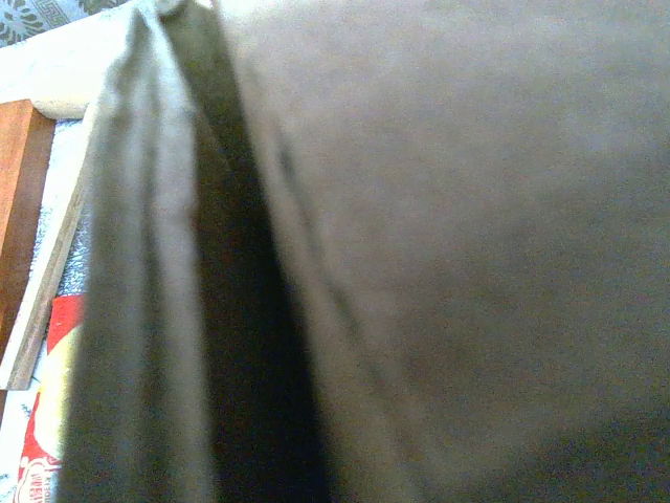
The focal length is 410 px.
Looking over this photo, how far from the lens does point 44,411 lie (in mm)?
158

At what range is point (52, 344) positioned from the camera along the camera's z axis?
17.3cm

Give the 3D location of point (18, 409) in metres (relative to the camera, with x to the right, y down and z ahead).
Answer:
(-0.139, 0.068, 0.175)

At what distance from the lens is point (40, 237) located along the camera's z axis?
0.701 ft

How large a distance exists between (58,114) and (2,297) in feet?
0.374

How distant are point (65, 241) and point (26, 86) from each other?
5.61 inches

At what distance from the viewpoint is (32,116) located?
0.754 ft

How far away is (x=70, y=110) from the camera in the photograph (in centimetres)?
23.3

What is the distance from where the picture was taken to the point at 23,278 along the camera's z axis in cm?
20.0

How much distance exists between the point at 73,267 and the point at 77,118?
0.317 ft

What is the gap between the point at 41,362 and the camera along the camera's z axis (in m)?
0.182

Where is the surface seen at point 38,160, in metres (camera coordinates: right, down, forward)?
(-0.169, -0.051, 0.227)

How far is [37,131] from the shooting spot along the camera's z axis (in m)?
0.231

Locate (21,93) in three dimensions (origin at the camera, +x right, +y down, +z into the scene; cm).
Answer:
(-20.8, -10.4, 26.5)

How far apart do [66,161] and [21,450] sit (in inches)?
5.98

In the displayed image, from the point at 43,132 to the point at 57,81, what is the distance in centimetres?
3.1

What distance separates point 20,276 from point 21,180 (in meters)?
0.053

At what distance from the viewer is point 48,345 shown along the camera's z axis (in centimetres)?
17.4
